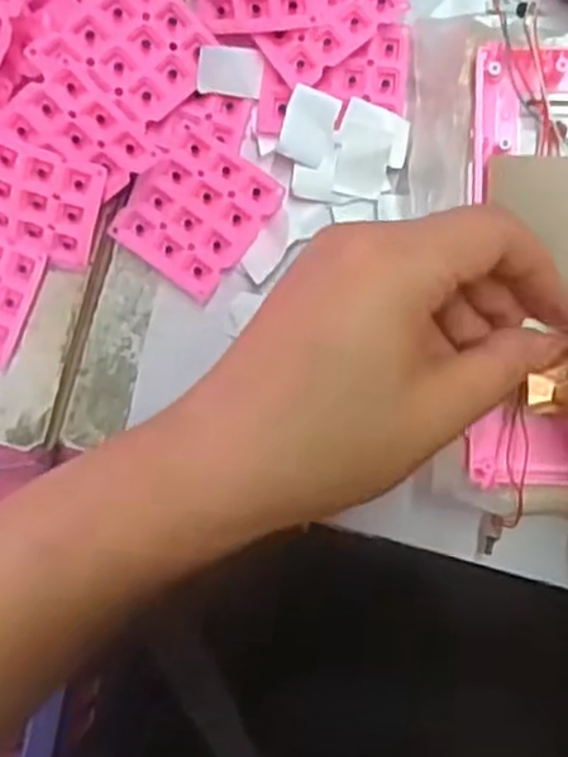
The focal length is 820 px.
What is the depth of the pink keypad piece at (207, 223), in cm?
34.0
